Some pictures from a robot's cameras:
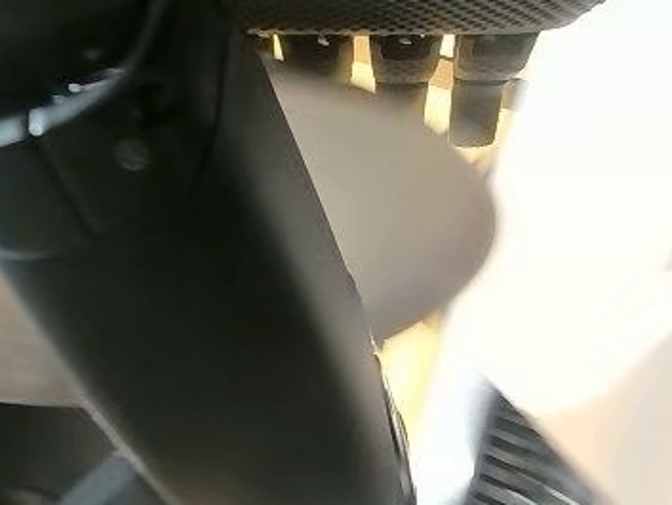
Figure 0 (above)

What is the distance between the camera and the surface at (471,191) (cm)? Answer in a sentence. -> The camera sees the surface at (471,191) at a depth of 16.0 cm.
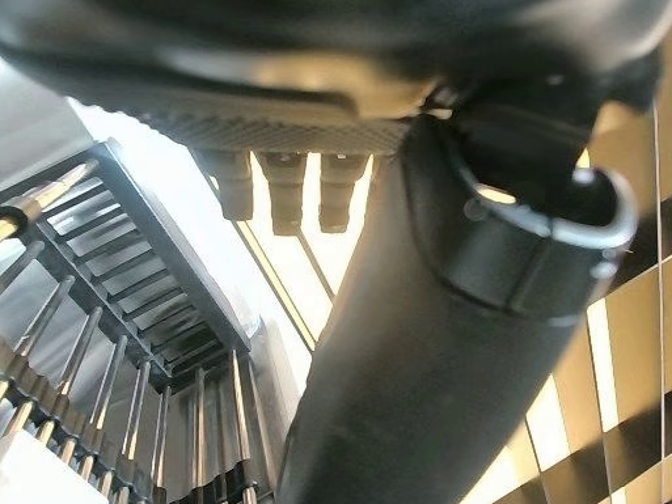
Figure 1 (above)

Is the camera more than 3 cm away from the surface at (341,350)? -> yep
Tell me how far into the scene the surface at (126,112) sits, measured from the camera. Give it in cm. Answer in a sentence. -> The distance from the camera to the surface at (126,112) is 6.7 cm.
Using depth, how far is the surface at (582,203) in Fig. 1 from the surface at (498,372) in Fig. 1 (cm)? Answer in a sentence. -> As the crow flies, the surface at (582,203) in Fig. 1 to the surface at (498,372) in Fig. 1 is 2.8 cm.
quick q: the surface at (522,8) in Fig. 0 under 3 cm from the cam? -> nope
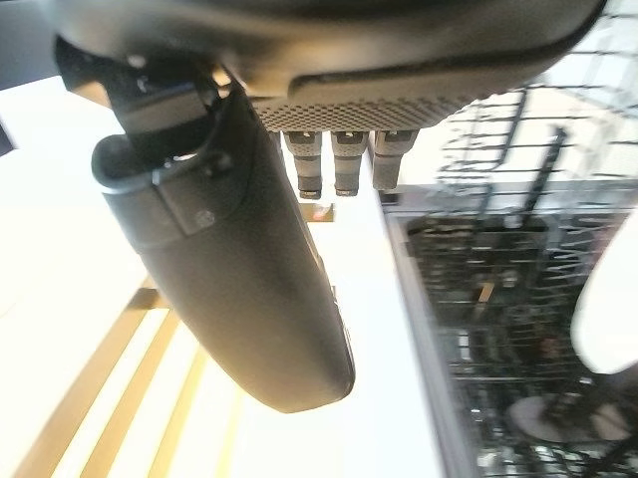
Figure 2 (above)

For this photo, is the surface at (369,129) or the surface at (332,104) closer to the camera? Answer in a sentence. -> Between the surface at (369,129) and the surface at (332,104), the one closer to the camera is the surface at (332,104).
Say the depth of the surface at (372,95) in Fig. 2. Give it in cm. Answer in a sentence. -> The range from the camera to the surface at (372,95) in Fig. 2 is 6.0 cm.
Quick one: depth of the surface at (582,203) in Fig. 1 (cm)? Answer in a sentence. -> Seen from the camera, the surface at (582,203) in Fig. 1 lies at a depth of 5.7 cm.
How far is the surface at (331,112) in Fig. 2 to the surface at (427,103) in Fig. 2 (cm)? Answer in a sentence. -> The direct distance between the surface at (331,112) in Fig. 2 and the surface at (427,103) in Fig. 2 works out to 2.2 cm.
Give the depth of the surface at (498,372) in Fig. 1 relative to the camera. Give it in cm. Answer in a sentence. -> Looking through the camera, the surface at (498,372) in Fig. 1 is about 6.1 cm away.
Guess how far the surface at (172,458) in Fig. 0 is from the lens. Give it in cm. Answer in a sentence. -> The distance from the camera to the surface at (172,458) in Fig. 0 comes out to 7.5 cm.
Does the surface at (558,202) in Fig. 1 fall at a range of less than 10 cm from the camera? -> yep
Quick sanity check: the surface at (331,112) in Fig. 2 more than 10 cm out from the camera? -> nope
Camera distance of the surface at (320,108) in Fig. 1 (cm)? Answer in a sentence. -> From the lens, the surface at (320,108) in Fig. 1 is about 6.2 cm away.
